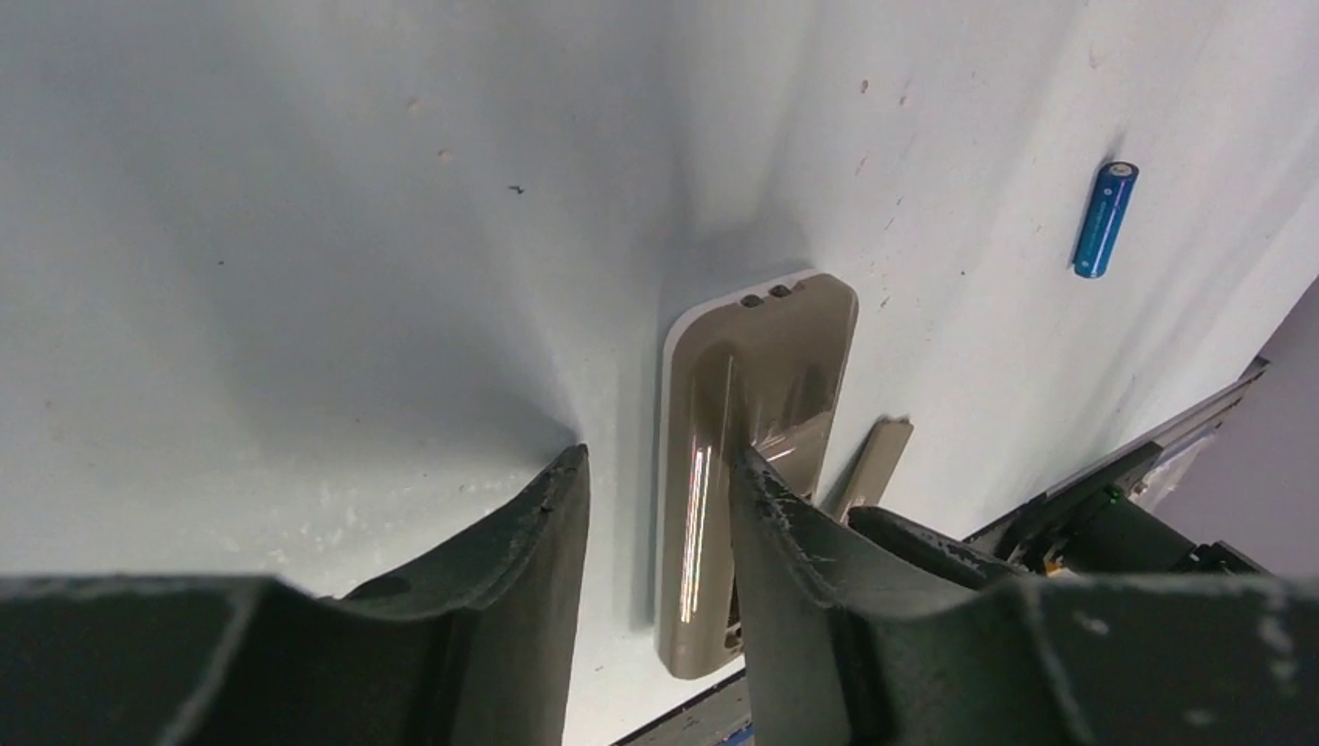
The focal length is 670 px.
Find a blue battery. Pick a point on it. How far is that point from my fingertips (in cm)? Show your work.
Where the fingertips would meet: pixel (657, 459), depth: about 14.9 cm
Blue battery: pixel (1105, 219), depth: about 22.6 cm
Ahead = object depth - fingertip depth = 22.6 - 14.9 = 7.7 cm
Right of the fingertips: about 15.2 cm
Down from the fingertips: about -7.2 cm
Straight-line distance = sqrt(ahead^2 + right^2 + down^2) = sqrt(7.7^2 + 15.2^2 + (-7.2)^2) = 18.5 cm
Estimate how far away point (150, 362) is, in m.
0.09
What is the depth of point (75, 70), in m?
0.07
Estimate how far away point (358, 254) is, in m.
0.10
